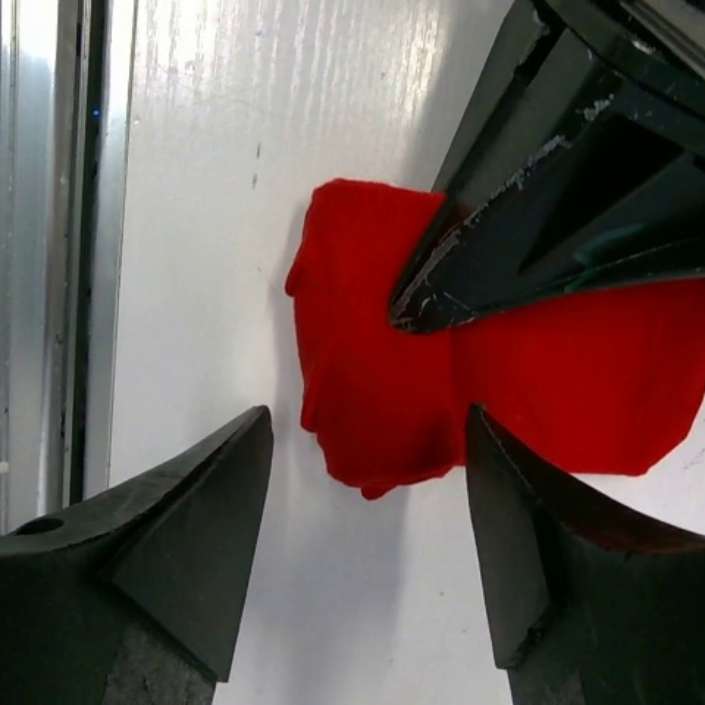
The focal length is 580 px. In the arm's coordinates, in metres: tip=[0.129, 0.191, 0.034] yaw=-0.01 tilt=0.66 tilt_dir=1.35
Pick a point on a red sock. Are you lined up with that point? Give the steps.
Red sock: at (375, 382)
Spot straight below the gripper: (362, 410)
Error right in the picture: about 0.004 m
Error up in the picture: about 0.007 m
Picture right, in the arm's axes = (cos(yaw), sin(yaw)) = (cos(-0.01), sin(-0.01)) = (1.000, -0.010)
Picture up, in the arm's axes = (-sin(yaw), cos(yaw)) = (0.010, 1.000)
Move = error right * picture right + error up * picture up = 0.004 * (1.000, -0.010) + 0.007 * (0.010, 1.000) = (0.004, 0.007) m
Target = tip + move = (0.129, 0.191) + (0.004, 0.007) = (0.133, 0.198) m
Length of the move = sqrt(0.004^2 + 0.007^2) = 0.008 m
Lined up (within 0.02 m)? 0.008 < 0.02, so yes
